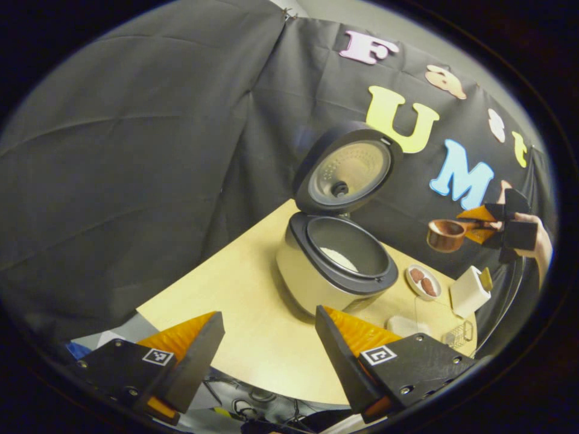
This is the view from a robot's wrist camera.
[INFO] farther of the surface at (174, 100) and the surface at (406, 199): The surface at (406, 199).
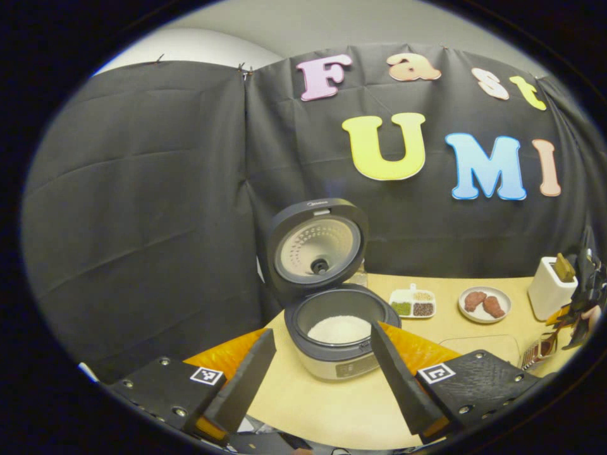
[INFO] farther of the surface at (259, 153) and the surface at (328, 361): The surface at (259, 153).
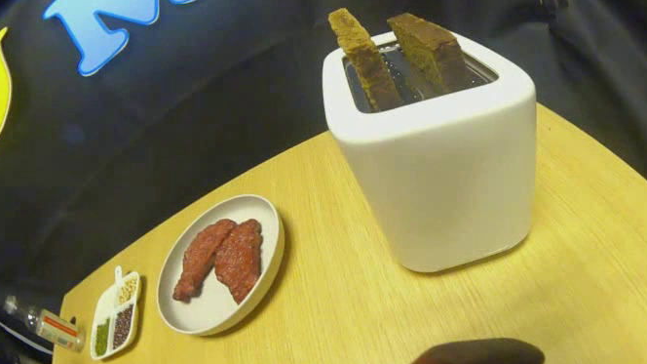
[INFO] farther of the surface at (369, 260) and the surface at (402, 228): The surface at (369, 260).
